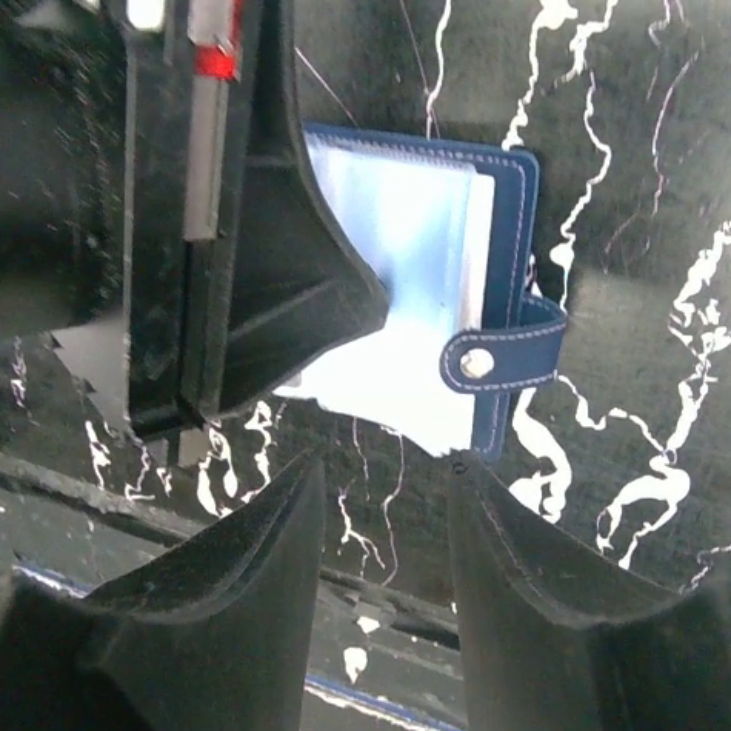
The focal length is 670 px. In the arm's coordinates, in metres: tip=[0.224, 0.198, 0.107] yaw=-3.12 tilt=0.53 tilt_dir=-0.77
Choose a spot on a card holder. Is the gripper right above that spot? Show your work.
Card holder: pixel (502, 357)
Where the gripper would land: (439, 378)
Offset right in the image ~ 0.015 m
Offset up in the image ~ 0.005 m
Image right, in the arm's axes = (cos(yaw), sin(yaw)) = (cos(-3.12), sin(-3.12)) = (-1.000, -0.022)
Image up, in the arm's axes = (-sin(yaw), cos(yaw)) = (0.022, -1.000)
Move = offset right * image right + offset up * image up = 0.015 * (-1.000, -0.022) + 0.005 * (0.022, -1.000) = (-0.015, -0.005) m
Target = tip + move = (0.224, 0.198) + (-0.015, -0.005) = (0.209, 0.193) m
Distance to move = sqrt((-0.015)**2 + (-0.005)**2) = 0.016 m
Lined up (within 0.02 m)? 0.016 < 0.02, so yes
